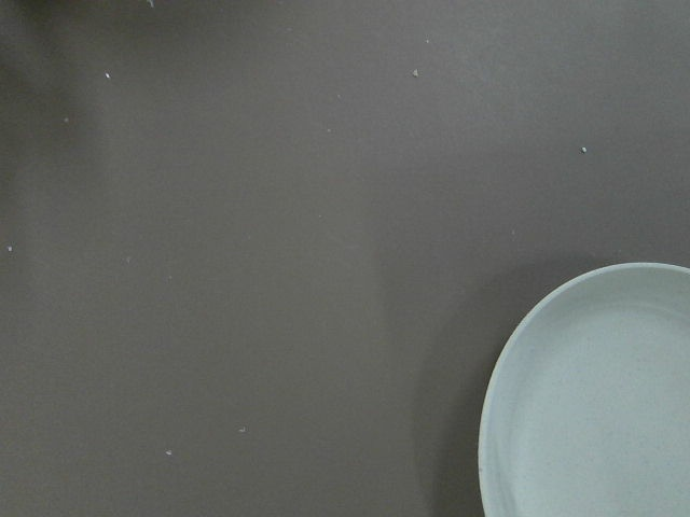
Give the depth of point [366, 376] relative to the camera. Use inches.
~10.4 in
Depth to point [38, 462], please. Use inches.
~9.4 in
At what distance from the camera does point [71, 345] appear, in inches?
~9.9 in
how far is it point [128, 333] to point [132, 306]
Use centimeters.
~1.4 cm
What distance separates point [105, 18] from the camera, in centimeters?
~29.6 cm
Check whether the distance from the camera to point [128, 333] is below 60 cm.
yes
